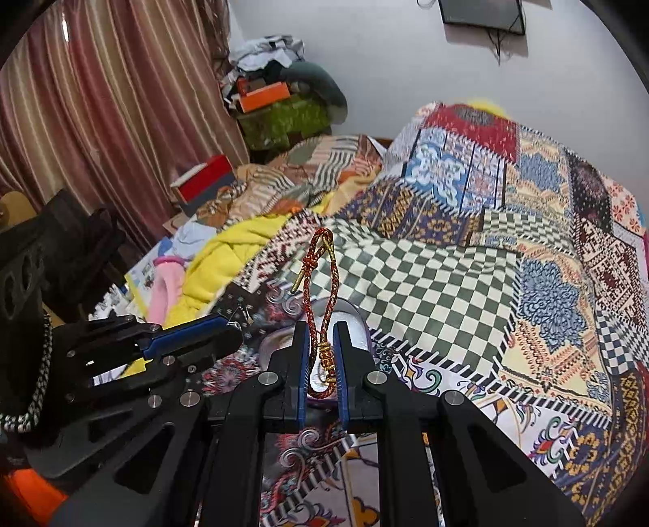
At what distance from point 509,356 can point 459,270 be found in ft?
0.345

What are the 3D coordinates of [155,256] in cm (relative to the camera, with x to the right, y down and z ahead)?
(-56.8, -3.9, 75.5)

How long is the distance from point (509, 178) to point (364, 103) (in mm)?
1235

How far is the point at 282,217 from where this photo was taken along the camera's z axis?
46.9 cm

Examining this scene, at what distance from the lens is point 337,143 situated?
2.988 ft

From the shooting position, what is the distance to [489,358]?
163 mm

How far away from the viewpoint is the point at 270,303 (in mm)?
267

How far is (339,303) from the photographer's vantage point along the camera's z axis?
0.751 feet

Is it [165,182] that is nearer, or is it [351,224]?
[351,224]

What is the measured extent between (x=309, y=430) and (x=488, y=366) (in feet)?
0.526

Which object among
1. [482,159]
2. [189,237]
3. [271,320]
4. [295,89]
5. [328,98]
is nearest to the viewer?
[271,320]

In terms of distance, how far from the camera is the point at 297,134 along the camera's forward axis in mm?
1073

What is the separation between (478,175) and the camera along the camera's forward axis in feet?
1.338

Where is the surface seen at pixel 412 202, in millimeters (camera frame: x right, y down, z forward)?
(169, -114, 408)

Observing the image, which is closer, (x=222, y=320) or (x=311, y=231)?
(x=222, y=320)

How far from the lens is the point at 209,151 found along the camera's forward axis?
4.830 feet

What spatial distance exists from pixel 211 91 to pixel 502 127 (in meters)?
1.665

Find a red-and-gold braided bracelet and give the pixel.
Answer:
(323,284)
